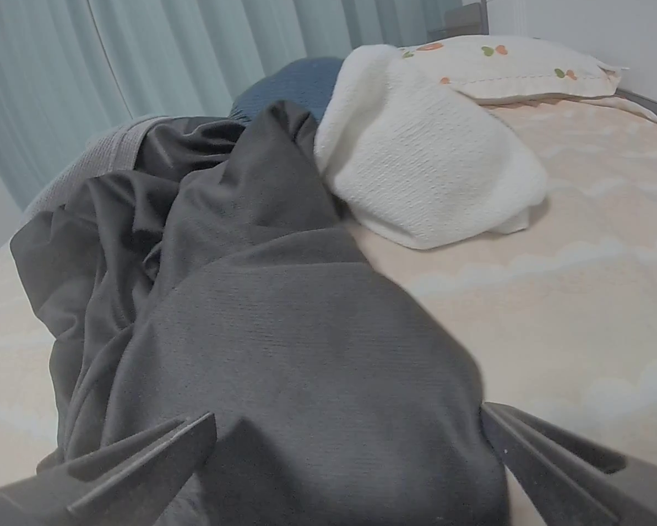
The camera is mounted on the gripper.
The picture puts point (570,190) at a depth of 16.8 cm.
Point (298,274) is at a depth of 11.2 cm.
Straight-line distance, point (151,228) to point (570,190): 29.8 cm.
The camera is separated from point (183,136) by 22.8 cm.
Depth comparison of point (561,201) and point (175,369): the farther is point (561,201).
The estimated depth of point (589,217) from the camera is 14.2 cm.
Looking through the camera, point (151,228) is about 17.2 cm away.
